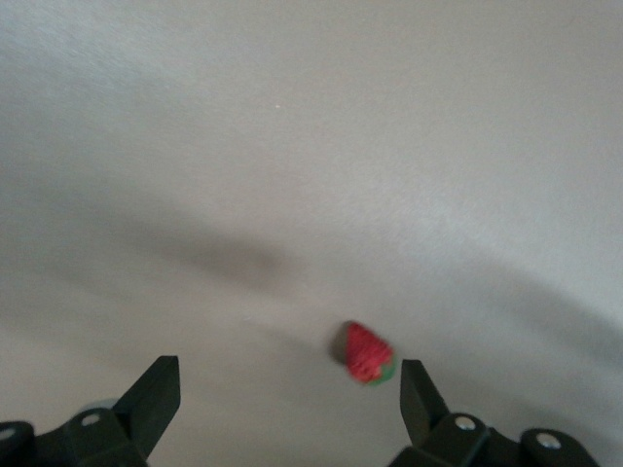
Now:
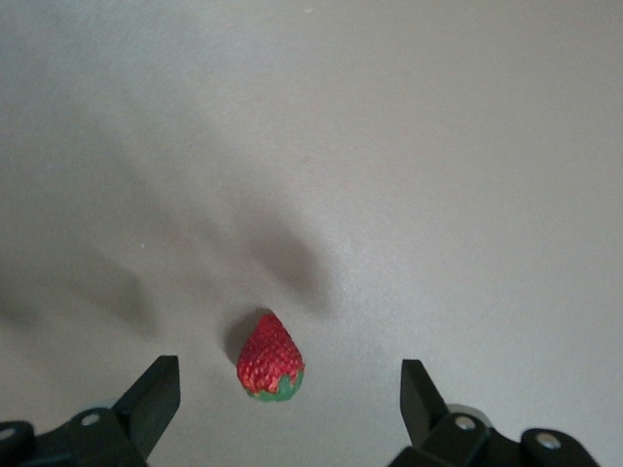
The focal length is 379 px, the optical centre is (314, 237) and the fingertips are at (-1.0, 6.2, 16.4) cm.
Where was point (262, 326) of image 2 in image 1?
[351, 335]
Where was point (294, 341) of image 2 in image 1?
[377, 337]
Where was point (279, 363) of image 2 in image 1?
[374, 357]
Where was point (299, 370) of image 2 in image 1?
[390, 354]
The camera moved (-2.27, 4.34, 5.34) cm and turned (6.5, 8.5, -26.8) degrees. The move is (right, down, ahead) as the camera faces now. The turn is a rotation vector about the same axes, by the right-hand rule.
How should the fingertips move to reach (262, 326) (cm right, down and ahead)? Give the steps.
In image 1: (351, 335)
Lens distortion: small
Without the rotation = (351, 335) rotated by (-6.5, -8.5, 26.8) degrees = (236, 375)
Disparity in y = 375 - 326 = 49 px
Pixels from centre = 375 - 237 = 138 px
Depth = (focal length × move down - pixels from centre × move ahead) / disparity = (379 × 4.34 - 138 × 5.34) / 49 = (1644.86 - 736.92) / 49 = 907.94 / 49 = 18.5 cm
Right of the camera = (x - centre x) × depth / focal length = (262 - 314) × 18.5 / 379 = -2.5 cm
Down from the camera = (y - centre y) × depth / focal length = (326 - 237) × 18.5 / 379 = 4.3 cm
Offset = (right, down, depth) - fingertips = (-2.5, 4.3, 18.5) - (-1.0, 6.2, 16.4) = (-1.5, -1.9, 2.1) cm
Would closing now pinch that exact spot? no
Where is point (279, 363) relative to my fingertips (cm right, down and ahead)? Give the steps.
In image 1: (374, 357)
Lens distortion: small
Without the rotation = (374, 357) rotated by (-6.5, -8.5, 26.8) degrees = (247, 407)
Disparity in y = 407 - 363 = 44 px
Pixels from centre = 407 - 237 = 170 px
Depth = (focal length × move down - pixels from centre × move ahead) / disparity = (379 × 4.34 - 170 × 5.34) / 44 = (1644.86 - 907.8) / 44 = 737.06 / 44 = 16.8 cm
Right of the camera = (x - centre x) × depth / focal length = (279 - 314) × 16.8 / 379 = -1.6 cm
Down from the camera = (y - centre y) × depth / focal length = (363 - 237) × 16.8 / 379 = 5.6 cm
Offset = (right, down, depth) - fingertips = (-1.6, 5.6, 16.8) - (-1.0, 6.2, 16.4) = (-0.6, -0.6, 0.4) cm
Would closing now pinch that exact spot? yes
